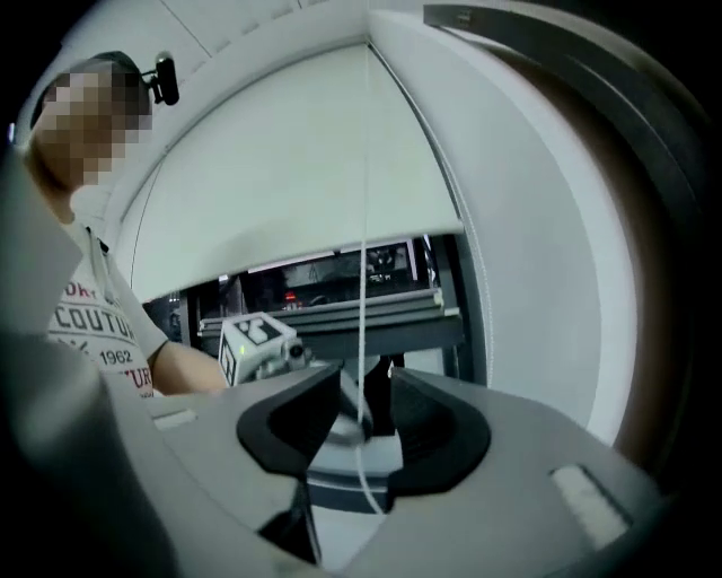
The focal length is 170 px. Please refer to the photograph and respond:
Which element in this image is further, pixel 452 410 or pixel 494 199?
pixel 494 199

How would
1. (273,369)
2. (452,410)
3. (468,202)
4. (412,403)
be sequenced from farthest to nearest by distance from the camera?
(468,202), (273,369), (412,403), (452,410)

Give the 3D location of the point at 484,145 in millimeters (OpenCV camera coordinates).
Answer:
(182, -213, 182)

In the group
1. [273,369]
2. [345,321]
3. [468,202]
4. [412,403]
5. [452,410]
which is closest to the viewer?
[452,410]

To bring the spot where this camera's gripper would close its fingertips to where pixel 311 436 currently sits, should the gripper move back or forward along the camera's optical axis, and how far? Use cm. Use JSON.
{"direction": "back", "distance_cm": 4.0}

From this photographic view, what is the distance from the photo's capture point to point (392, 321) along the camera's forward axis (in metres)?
0.36

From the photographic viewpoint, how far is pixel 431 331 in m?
0.35

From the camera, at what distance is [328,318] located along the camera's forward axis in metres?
0.38

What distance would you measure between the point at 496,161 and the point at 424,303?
28.6 centimetres

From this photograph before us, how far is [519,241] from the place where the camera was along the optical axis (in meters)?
0.18

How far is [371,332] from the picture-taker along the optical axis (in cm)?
37.3

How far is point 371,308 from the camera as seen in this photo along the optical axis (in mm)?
376

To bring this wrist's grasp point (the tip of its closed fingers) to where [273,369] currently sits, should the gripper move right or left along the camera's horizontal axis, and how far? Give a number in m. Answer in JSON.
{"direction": "left", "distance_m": 0.095}

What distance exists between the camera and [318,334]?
15.48 inches

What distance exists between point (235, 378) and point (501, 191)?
15.69 inches

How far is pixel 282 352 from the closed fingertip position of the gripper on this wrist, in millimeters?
122

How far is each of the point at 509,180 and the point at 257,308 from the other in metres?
0.64

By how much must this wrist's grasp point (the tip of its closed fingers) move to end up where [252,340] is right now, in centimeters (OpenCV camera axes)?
(-11.9, 0.9, 6.0)

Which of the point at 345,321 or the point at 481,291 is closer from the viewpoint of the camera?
the point at 481,291

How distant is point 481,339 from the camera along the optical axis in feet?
0.97

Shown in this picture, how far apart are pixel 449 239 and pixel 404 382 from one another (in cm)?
33.8

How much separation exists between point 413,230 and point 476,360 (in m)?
0.29

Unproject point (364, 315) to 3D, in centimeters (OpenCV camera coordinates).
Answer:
(0.1, 6.6, 37.0)

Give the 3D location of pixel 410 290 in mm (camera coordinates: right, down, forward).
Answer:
(103, 12, 379)

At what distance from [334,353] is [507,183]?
0.45 metres

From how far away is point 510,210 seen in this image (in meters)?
0.18

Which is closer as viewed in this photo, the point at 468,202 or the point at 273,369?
the point at 273,369
